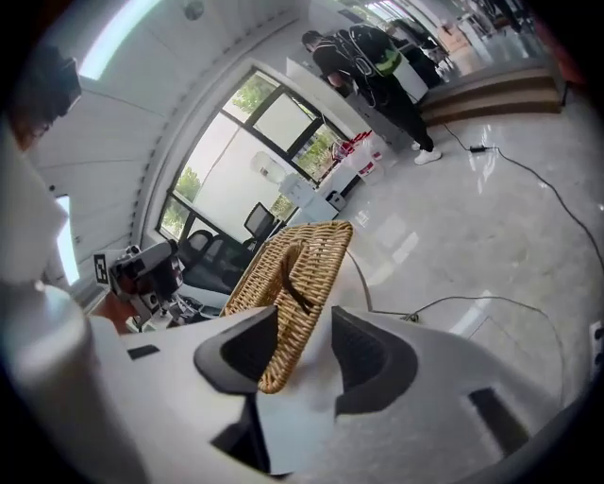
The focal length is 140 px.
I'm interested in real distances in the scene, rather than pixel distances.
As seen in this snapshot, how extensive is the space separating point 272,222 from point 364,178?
4.568ft

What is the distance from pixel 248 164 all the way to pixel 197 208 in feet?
4.190

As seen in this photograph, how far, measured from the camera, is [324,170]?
204.7 centimetres

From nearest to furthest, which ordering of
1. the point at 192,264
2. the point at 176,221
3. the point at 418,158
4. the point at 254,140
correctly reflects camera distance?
the point at 192,264 < the point at 418,158 < the point at 254,140 < the point at 176,221

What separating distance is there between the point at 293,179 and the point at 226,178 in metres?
1.302

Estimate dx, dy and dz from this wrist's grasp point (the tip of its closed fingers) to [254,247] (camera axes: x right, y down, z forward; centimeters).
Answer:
(-86.2, 10.2, 234.8)

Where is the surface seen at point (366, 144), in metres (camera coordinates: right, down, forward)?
(0.757, -1.124, 1.438)

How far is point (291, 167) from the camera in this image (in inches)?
85.53

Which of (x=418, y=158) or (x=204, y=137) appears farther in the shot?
(x=204, y=137)

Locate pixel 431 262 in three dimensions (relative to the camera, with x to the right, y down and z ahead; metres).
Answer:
(0.707, 0.131, 0.622)

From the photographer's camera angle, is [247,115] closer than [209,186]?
Yes

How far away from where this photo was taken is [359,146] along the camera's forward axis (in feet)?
4.766

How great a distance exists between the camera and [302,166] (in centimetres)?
222.5

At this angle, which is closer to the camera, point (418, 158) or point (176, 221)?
point (418, 158)

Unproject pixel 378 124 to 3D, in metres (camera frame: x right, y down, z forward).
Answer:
(0.947, -1.427, 1.376)

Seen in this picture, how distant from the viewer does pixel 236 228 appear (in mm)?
2502

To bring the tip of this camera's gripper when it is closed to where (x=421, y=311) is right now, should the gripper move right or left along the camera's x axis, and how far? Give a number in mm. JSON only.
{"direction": "right", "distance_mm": 581}

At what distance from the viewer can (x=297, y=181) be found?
1.734 meters

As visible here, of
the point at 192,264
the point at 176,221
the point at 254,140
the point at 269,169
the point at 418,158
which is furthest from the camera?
the point at 176,221

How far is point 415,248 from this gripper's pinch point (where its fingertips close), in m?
0.967

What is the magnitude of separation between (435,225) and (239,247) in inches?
56.92

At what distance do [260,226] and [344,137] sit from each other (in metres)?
2.010

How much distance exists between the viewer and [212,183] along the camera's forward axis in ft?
7.148

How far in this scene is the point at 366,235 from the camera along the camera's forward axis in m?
1.238

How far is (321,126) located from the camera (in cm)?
201.5

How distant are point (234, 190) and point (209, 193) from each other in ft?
1.641

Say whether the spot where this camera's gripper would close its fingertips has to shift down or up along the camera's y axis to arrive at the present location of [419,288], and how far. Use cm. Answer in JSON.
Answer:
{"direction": "down", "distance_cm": 21.3}
